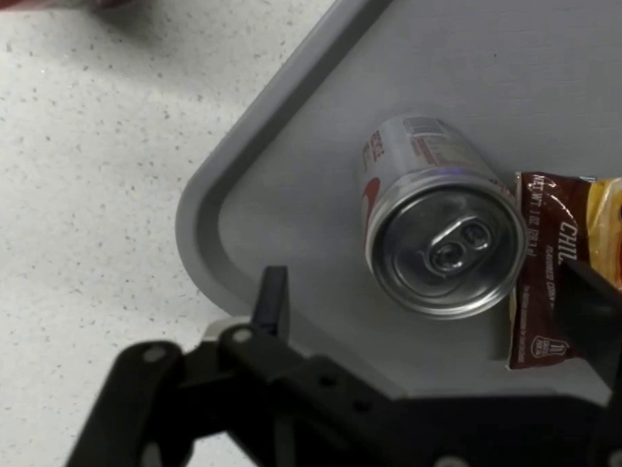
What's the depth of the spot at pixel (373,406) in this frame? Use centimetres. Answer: 8.3 cm.
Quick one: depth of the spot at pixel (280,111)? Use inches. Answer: Maybe 9.6 in.
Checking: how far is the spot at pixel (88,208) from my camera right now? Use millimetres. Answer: About 287 mm.
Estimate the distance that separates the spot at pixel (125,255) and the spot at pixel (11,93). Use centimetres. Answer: Looks like 10.3 cm.
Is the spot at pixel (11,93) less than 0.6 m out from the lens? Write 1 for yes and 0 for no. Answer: 1
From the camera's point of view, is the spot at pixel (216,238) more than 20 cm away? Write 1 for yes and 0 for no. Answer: 1
